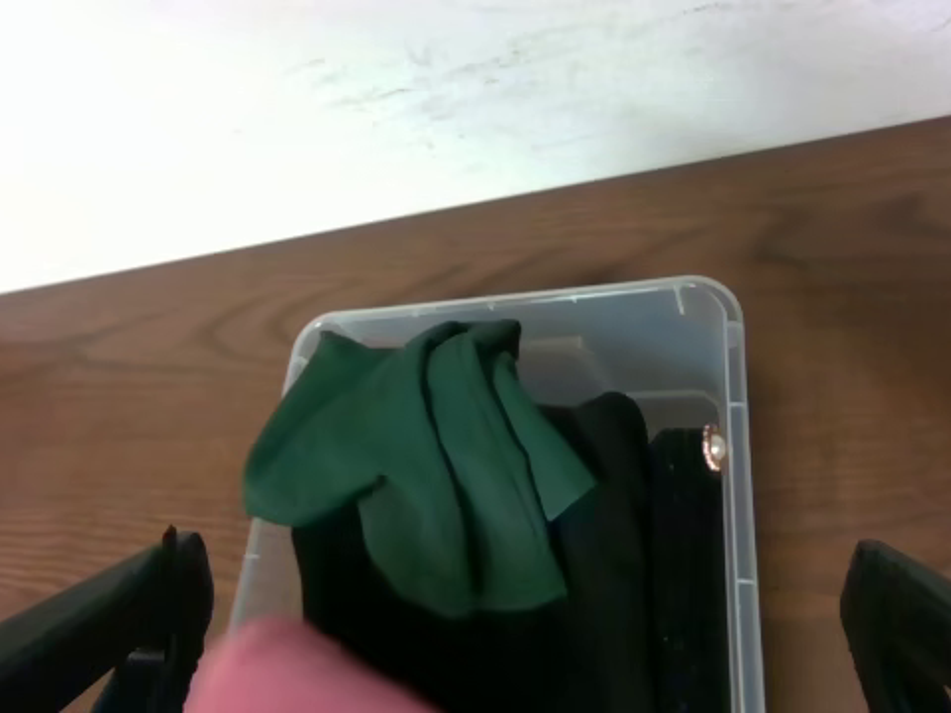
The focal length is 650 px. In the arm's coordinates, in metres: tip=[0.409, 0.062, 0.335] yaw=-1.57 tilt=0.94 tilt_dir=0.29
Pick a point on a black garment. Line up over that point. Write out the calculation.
Black garment: pixel (686, 511)
Spot straight below the gripper: (710, 645)
Offset right in the picture ~ -0.004 m
Offset up in the picture ~ 0.059 m
Picture right, in the arm's axes = (cos(yaw), sin(yaw)) = (cos(-1.57), sin(-1.57)) = (0.001, -1.000)
Picture up, in the arm's axes = (-sin(yaw), cos(yaw)) = (1.000, 0.001)
Move = offset right * picture right + offset up * picture up = -0.004 * (0.001, -1.000) + 0.059 * (1.000, 0.001) = (0.059, 0.004) m
Target = tip + move = (0.409, 0.062) + (0.059, 0.004) = (0.468, 0.066) m
Distance to move = sqrt(0.059**2 + 0.004**2) = 0.059 m
Lined up already (within 0.02 m)? 0.059 >= 0.02, so no
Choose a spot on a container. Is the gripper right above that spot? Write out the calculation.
Container: pixel (638, 337)
Spot straight below the gripper: (710, 645)
Offset right in the picture ~ -0.028 m
Offset up in the picture ~ 0.179 m
Picture right, in the arm's axes = (cos(yaw), sin(yaw)) = (cos(-1.57), sin(-1.57)) = (0.001, -1.000)
Picture up, in the arm's axes = (-sin(yaw), cos(yaw)) = (1.000, 0.001)
Move = offset right * picture right + offset up * picture up = -0.028 * (0.001, -1.000) + 0.179 * (1.000, 0.001) = (0.179, 0.028) m
Target = tip + move = (0.409, 0.062) + (0.179, 0.028) = (0.588, 0.090) m
Distance to move = sqrt(0.179**2 + 0.028**2) = 0.181 m
Lined up (within 0.02 m)? 0.181 >= 0.02, so no
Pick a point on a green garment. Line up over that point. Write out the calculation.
Green garment: pixel (409, 432)
Spot straight below the gripper: (710, 645)
Offset right in the picture ~ -0.128 m
Offset up in the picture ~ 0.095 m
Picture right, in the arm's axes = (cos(yaw), sin(yaw)) = (cos(-1.57), sin(-1.57)) = (0.001, -1.000)
Picture up, in the arm's axes = (-sin(yaw), cos(yaw)) = (1.000, 0.001)
Move = offset right * picture right + offset up * picture up = -0.128 * (0.001, -1.000) + 0.095 * (1.000, 0.001) = (0.095, 0.128) m
Target = tip + move = (0.409, 0.062) + (0.095, 0.128) = (0.504, 0.190) m
Distance to move = sqrt(0.095**2 + 0.128**2) = 0.159 m
Lined up already (within 0.02 m)? 0.159 >= 0.02, so no
